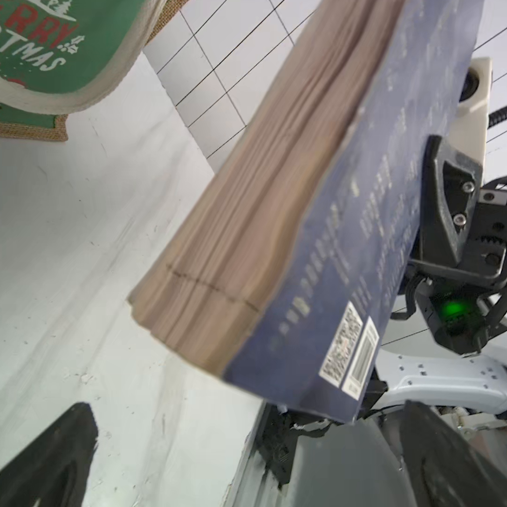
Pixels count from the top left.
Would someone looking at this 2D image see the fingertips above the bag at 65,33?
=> No.
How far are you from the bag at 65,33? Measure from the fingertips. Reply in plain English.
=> The gap between the jaw tips and the bag at 65,33 is about 10.1 inches.
